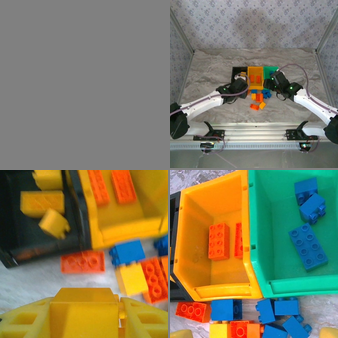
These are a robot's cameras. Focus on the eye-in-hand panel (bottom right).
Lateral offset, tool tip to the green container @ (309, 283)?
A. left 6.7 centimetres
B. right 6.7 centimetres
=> B
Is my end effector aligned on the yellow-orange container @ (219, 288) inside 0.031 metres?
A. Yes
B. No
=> B
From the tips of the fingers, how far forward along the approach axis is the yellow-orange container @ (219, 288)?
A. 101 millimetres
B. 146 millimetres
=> B
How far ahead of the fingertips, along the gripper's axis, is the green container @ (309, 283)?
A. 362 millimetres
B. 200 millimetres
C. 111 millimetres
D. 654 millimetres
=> C
